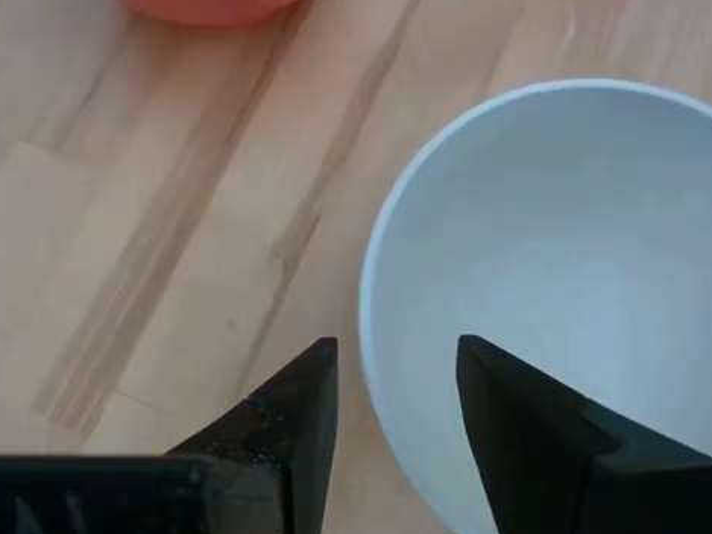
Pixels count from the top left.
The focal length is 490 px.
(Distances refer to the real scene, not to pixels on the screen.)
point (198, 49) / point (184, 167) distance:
0.06 m
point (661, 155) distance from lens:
0.17 m
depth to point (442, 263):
0.19 m
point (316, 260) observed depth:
0.21 m
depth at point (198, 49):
0.23 m
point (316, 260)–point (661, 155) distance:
0.13 m
